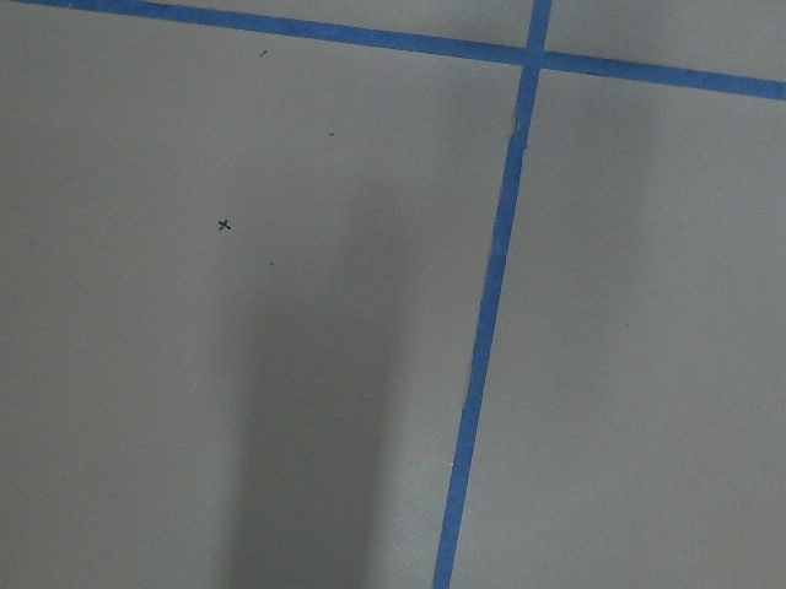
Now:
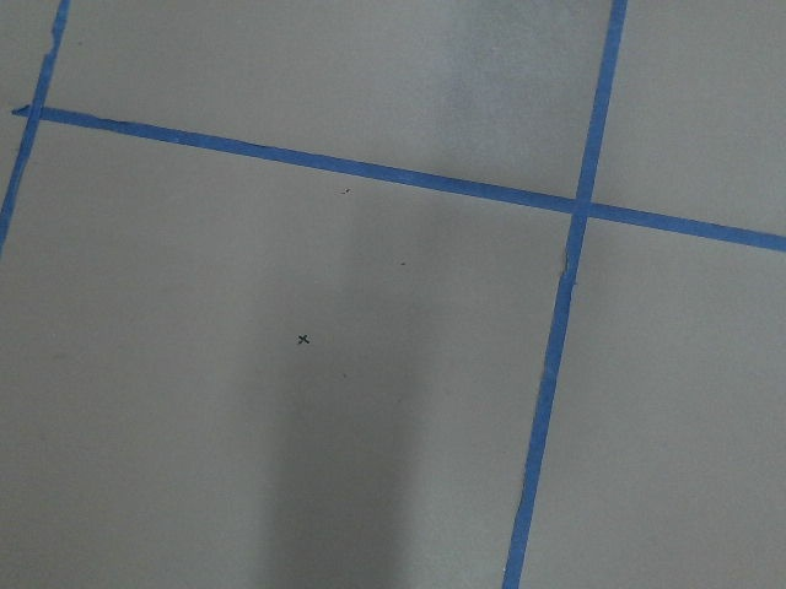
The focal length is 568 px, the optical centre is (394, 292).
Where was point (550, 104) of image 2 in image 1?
out of view
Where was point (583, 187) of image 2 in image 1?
[535, 33]
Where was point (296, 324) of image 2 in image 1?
[215, 208]
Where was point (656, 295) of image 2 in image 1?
[619, 155]
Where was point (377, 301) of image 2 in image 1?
[304, 178]
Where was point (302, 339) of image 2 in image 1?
[223, 224]
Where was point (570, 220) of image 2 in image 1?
[520, 73]
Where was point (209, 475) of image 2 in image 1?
[131, 377]
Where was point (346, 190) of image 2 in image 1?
[264, 52]
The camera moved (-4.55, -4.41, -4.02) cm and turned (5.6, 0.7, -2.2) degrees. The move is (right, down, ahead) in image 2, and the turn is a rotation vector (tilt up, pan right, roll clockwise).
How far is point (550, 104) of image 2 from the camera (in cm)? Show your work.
In image 1: out of view, so can't triangulate
Depth ~ 39.6 cm
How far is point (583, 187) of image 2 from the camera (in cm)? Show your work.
In image 1: (535, 33)
Lens distortion: small
With the camera's turn undone = (535, 33) rotated by (-5.6, -0.7, 2.2) degrees = (531, 103)
Shift in y = 103 - 187 = -84 px
Pixels from centre = 103 - 292 = -189 px
Depth = (focal length * move down - pixels from centre * move ahead) / shift = (568 * (-4.41) - (-189) * (-4.02)) / (-84) = (-2504.88 - 759.78) / (-84) = -3264.66 / (-84) = 38.9 cm
